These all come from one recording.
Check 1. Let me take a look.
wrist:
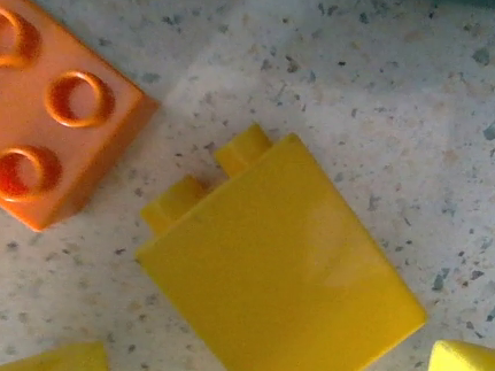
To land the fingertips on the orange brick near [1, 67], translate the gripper 4.5 cm left, 5.9 cm up and 0.8 cm forward.
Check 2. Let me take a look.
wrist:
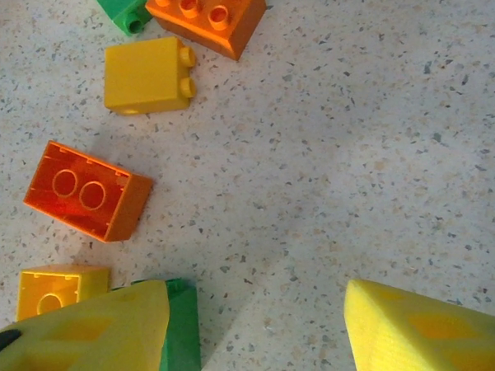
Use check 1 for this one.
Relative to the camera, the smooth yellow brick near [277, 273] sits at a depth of 7.1 cm.
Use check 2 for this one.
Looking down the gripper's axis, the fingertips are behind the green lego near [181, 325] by 2.2 cm.
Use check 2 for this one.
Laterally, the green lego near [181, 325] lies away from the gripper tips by 3.0 cm left.
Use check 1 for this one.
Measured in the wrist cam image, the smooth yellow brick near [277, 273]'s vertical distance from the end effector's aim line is 3.0 cm up.
